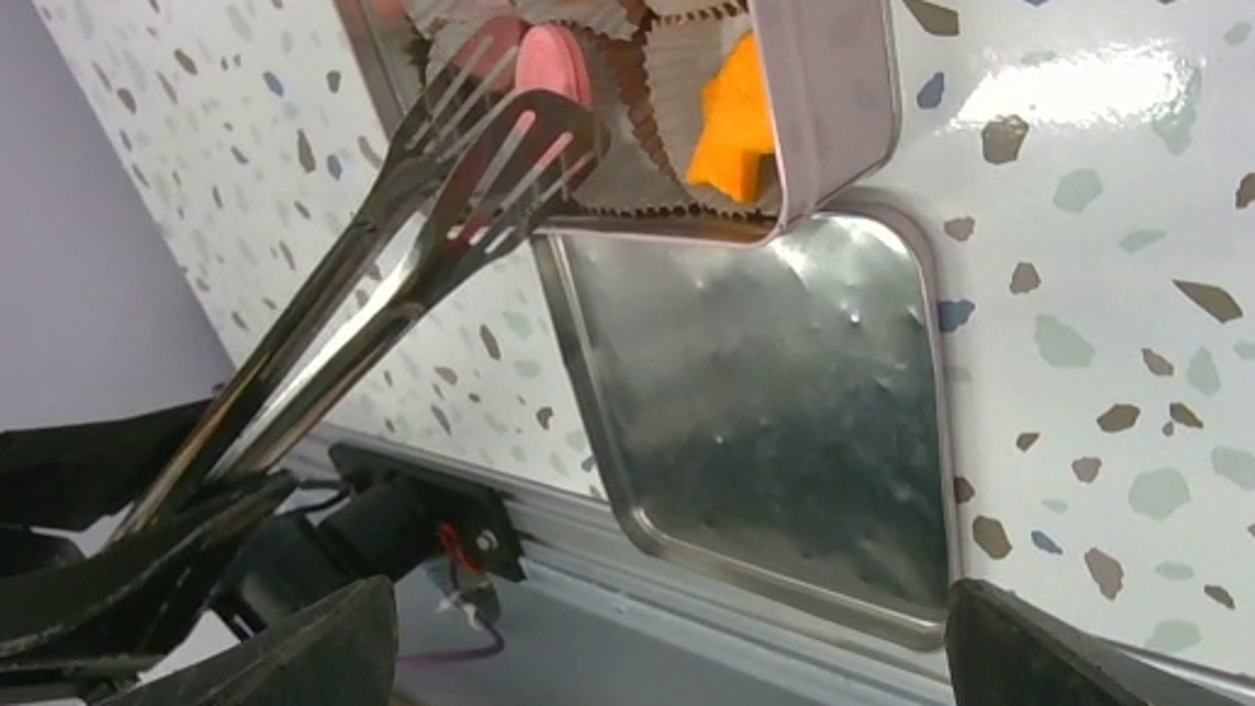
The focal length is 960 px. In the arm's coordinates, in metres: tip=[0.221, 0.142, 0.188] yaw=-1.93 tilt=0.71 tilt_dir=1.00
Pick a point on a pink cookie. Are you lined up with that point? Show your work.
Pink cookie: at (558, 64)
Going straight down, the gripper lands at: (1112, 193)
Gap right in the image ≈ -0.155 m
Gap up in the image ≈ 0.012 m
Image right, in the arm's axes = (cos(yaw), sin(yaw)) = (cos(-1.93), sin(-1.93)) = (-0.352, -0.936)
Image up, in the arm's axes = (-sin(yaw), cos(yaw)) = (0.936, -0.352)
Move = gap right × image right + gap up × image up = -0.155 × (-0.352, -0.936) + 0.012 × (0.936, -0.352) = (0.066, 0.141) m
Goal = tip + move = (0.221, 0.142) + (0.066, 0.141) = (0.287, 0.283) m
Distance to move = √(0.066² + 0.141²) = 0.156 m
Lined up (within 0.02 m)? 0.156 ≥ 0.02, so no
